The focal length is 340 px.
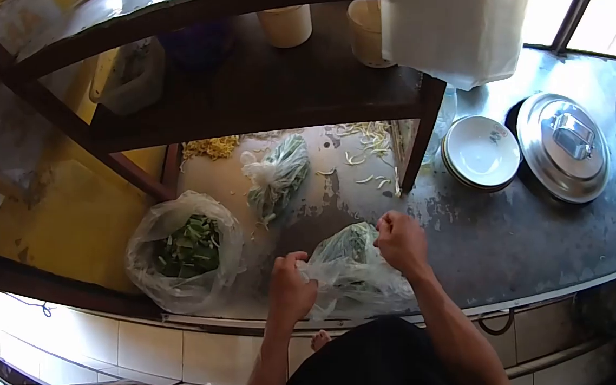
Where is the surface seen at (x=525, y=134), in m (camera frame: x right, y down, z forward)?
(0.490, -0.127, 0.629)

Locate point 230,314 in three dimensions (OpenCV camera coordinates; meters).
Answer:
(-0.160, 0.252, 0.646)

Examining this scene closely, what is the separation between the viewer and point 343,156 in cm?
71.8

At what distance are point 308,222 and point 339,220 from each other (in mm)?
63

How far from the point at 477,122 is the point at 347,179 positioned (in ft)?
1.01

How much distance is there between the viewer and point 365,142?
72.6 cm

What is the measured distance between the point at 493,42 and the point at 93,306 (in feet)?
2.62

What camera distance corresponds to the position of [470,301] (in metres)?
0.57

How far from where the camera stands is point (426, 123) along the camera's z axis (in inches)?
17.70

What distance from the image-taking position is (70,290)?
0.55 m

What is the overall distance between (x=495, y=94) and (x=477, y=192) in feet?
1.09

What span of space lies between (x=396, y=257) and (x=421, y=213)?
221 mm

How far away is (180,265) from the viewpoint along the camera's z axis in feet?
2.00

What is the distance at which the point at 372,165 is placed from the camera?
0.71 meters

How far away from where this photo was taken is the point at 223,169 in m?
0.76

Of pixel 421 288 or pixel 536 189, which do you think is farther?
pixel 536 189

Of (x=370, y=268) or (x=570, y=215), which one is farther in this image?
(x=570, y=215)

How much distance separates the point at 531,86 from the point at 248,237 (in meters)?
0.85

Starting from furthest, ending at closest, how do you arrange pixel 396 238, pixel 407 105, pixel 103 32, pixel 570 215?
pixel 570 215 → pixel 396 238 → pixel 407 105 → pixel 103 32

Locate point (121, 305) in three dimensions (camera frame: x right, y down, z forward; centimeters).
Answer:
(-39.4, 24.4, 60.1)

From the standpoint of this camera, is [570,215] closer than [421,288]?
No

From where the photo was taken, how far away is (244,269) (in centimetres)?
66.1

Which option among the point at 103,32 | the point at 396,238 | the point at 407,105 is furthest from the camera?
the point at 396,238
